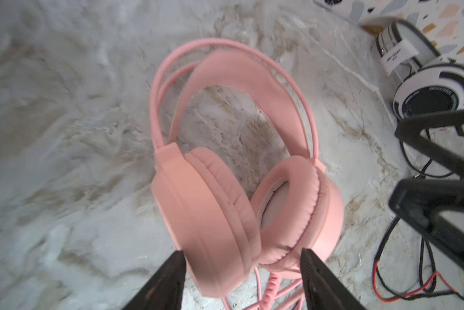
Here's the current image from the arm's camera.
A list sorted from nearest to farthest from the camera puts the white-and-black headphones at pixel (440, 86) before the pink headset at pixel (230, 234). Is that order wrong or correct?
wrong
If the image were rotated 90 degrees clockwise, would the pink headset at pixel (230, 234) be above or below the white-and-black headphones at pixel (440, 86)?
above
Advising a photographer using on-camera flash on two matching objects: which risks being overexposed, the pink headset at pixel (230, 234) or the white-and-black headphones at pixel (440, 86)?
the pink headset
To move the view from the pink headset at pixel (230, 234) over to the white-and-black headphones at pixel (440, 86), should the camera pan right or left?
right
